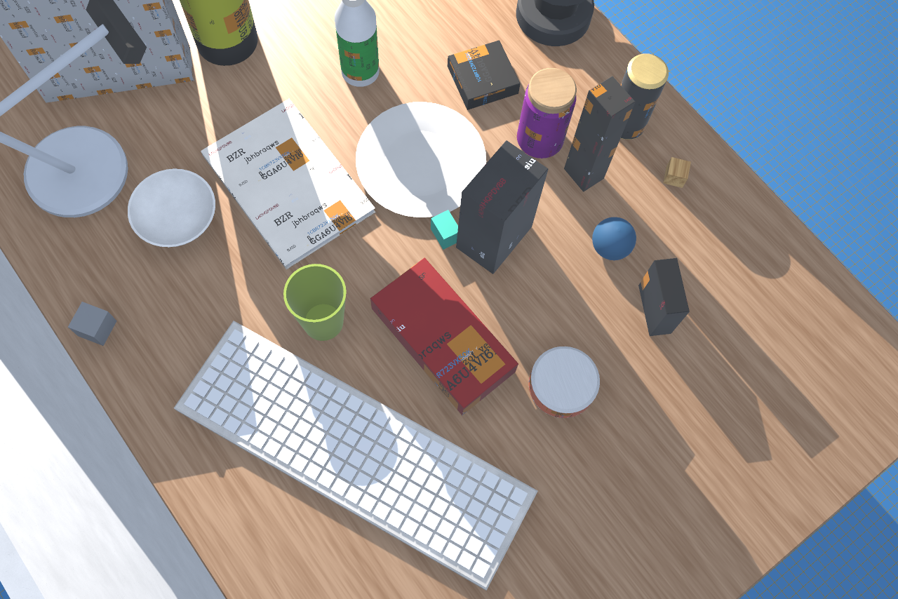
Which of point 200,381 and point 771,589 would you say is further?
point 771,589

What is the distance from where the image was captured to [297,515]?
108.8cm

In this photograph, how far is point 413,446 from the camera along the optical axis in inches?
43.62

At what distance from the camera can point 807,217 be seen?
2.19 meters

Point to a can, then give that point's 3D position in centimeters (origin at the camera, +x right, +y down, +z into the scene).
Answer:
(564,381), at (14.1, 10.1, 112.1)

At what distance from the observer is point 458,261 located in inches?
47.62

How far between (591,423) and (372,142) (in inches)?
18.85

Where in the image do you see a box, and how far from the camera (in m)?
(499, 206), 1.057 m

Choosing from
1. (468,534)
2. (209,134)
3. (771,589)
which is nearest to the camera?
(468,534)

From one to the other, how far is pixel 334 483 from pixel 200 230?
37.9cm

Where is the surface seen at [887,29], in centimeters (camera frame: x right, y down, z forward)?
(114.6, -70.5, 239.2)

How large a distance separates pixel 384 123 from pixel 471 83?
0.13 metres

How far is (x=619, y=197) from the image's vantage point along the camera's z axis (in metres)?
1.25

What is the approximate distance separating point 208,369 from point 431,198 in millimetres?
367

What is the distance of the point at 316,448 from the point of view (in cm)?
110.3

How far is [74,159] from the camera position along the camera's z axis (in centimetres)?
122.2

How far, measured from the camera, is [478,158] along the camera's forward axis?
1247 millimetres

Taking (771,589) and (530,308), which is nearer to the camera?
(530,308)

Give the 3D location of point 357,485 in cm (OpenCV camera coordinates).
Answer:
(-10.9, 22.1, 108.6)
